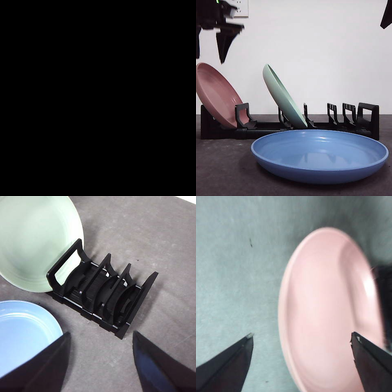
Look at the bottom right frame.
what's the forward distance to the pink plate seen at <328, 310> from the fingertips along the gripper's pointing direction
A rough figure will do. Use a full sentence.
The pink plate seen at <328, 310> lies ahead of the gripper tips, along the gripper axis, by 13 centimeters.
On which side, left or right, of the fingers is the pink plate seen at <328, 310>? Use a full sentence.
For alignment with the pink plate seen at <328, 310>, the direction of travel is right.
